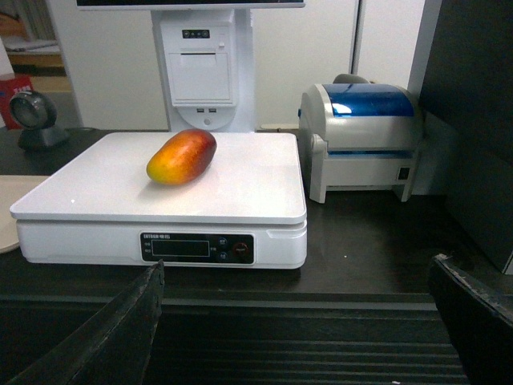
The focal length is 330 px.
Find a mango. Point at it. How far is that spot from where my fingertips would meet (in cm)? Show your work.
Where the fingertips would meet: at (291, 274), depth ~ 10.1 cm
Mango: at (182, 157), depth ~ 40.2 cm
Ahead = object depth - fingertip depth = 40.2 - 10.1 = 30.1 cm
Right of the fingertips ~ -10.8 cm
Down from the fingertips ~ -7.6 cm
Straight-line distance = sqrt(ahead**2 + right**2 + down**2) = sqrt(30.1**2 + (-10.8)**2 + (-7.6)**2) = 32.9 cm
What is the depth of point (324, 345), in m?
0.426
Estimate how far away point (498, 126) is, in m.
0.330
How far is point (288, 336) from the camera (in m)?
0.417
